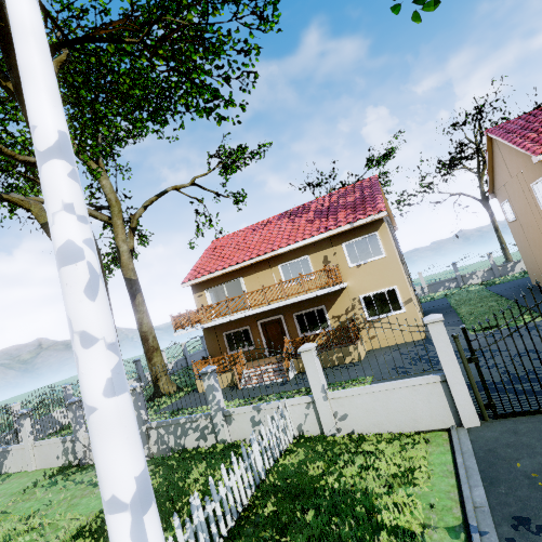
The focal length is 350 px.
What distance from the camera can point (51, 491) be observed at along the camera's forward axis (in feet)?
36.9

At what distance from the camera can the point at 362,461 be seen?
7.99 metres

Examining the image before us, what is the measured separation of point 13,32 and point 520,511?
8076 millimetres

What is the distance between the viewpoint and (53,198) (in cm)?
197

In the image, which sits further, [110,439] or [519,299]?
[519,299]

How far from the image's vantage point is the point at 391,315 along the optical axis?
18622 mm

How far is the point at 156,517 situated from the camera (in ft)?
6.32

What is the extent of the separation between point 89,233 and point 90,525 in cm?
900

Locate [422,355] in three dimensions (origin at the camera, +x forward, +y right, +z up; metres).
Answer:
(15.15, 6.36, -3.51)

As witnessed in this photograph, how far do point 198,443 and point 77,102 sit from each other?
12323mm

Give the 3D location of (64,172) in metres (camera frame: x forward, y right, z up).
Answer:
(2.01, -1.25, 0.60)

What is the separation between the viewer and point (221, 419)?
10.8 meters

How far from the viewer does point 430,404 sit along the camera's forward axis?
8.64 m

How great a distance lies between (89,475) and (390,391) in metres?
10.2

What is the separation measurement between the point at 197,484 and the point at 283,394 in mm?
7144

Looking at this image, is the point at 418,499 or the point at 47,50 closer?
the point at 47,50

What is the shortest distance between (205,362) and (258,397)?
7.05m

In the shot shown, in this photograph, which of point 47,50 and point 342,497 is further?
point 342,497

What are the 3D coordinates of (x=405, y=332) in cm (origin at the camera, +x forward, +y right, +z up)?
(1840, 688, -312)

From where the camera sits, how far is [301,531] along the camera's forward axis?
243 inches

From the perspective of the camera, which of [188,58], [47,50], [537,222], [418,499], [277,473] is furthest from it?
[537,222]

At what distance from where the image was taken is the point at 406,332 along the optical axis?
723 inches

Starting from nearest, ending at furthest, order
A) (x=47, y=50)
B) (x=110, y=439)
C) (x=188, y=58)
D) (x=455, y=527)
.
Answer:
(x=110, y=439), (x=47, y=50), (x=455, y=527), (x=188, y=58)
